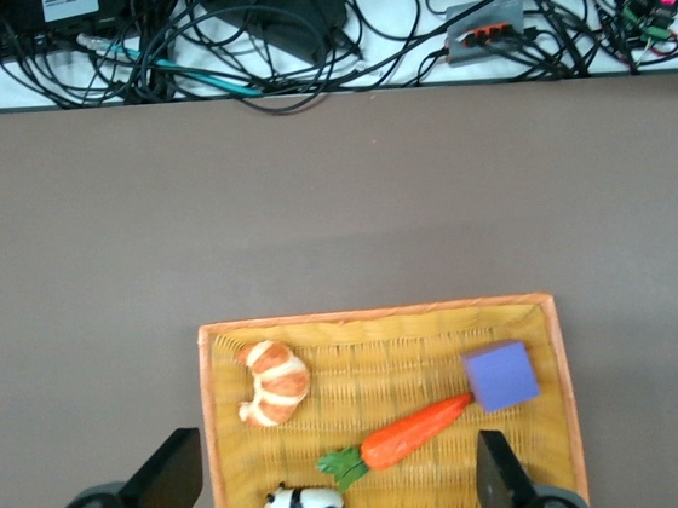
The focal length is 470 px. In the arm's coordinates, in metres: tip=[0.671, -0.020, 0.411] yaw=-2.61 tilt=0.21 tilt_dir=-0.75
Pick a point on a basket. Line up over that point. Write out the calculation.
Basket: at (381, 363)
Where the gripper would land: (382, 368)
Gap right in the picture ≈ 0.000 m
Gap up in the picture ≈ 0.006 m
Picture right, in the arm's axes = (cos(yaw), sin(yaw)) = (cos(-2.61), sin(-2.61)) = (-0.862, -0.507)
Picture up, in the arm's axes = (-sin(yaw), cos(yaw)) = (0.507, -0.862)
Move = gap right × picture right + gap up × picture up = 0.000 × (-0.862, -0.507) + 0.006 × (0.507, -0.862) = (0.003, -0.005) m
Goal = tip + move = (0.671, -0.020) + (0.003, -0.005) = (0.674, -0.025) m
Distance to move = √(0.003² + (-0.005)²) = 0.006 m
Lined up before moving (within 0.02 m)? 0.006 < 0.02, so yes
